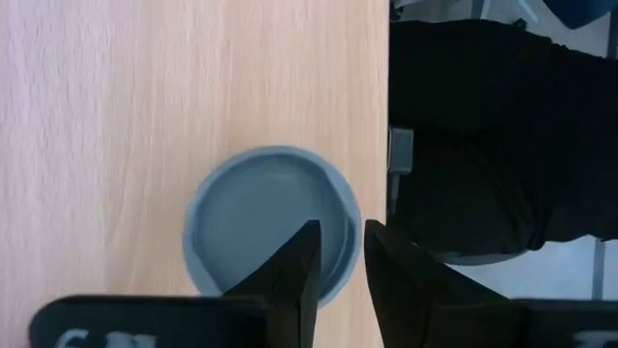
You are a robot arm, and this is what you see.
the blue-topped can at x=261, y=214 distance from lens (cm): 12.8
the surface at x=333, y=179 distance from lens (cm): 12.6
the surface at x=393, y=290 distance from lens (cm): 7.6
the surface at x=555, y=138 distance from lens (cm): 45.9
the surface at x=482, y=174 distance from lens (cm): 49.1
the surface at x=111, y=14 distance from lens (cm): 14.8
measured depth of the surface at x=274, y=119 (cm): 17.1
